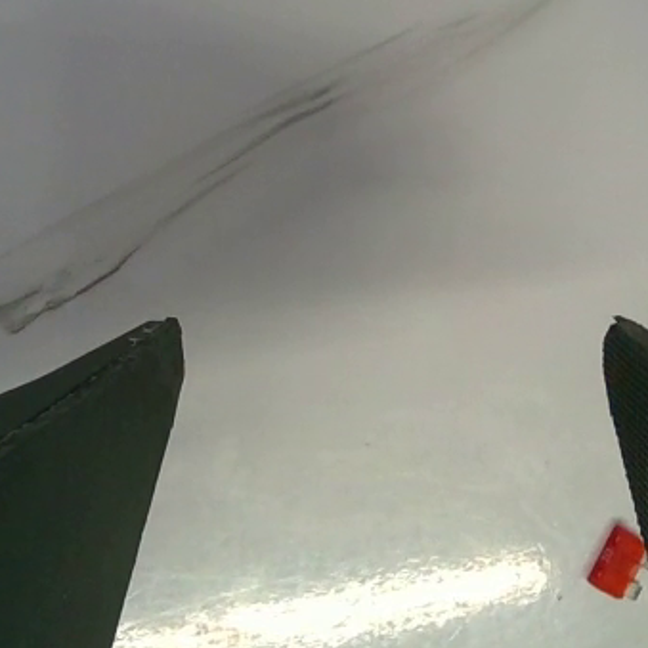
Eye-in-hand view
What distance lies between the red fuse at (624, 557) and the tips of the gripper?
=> 12.8 cm away.
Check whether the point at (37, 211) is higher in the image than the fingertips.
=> Yes.
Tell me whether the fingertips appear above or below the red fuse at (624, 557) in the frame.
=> In the frame, the fingertips are above the red fuse at (624, 557).
